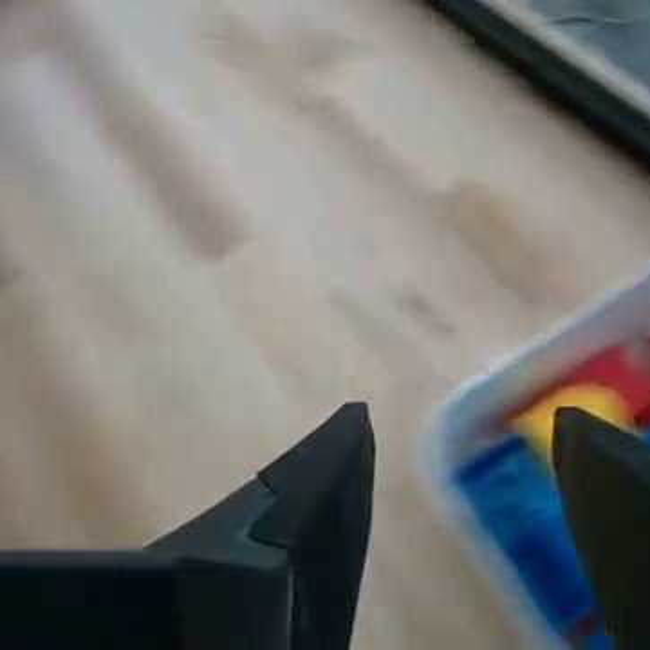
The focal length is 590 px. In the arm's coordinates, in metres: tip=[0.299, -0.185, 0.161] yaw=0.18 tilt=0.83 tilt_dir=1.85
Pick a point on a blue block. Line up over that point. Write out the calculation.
Blue block: pixel (504, 479)
Spot straight below the gripper: (474, 514)
Error right in the image ≈ 0.011 m
Error up in the image ≈ 0.014 m
Image right, in the arm's axes = (cos(yaw), sin(yaw)) = (cos(0.18), sin(0.18)) = (0.984, 0.179)
Image up, in the arm's axes = (-sin(yaw), cos(yaw)) = (-0.179, 0.984)
Move = error right * image right + error up * image up = 0.011 * (0.984, 0.179) + 0.014 * (-0.179, 0.984) = (0.008, 0.016) m
Goal = tip + move = (0.299, -0.185) + (0.008, 0.016) = (0.307, -0.169) m
Length of the move = sqrt(0.008^2 + 0.016^2) = 0.018 m
Lined up before the move (within 0.02 m)? 0.018 < 0.02, so yes
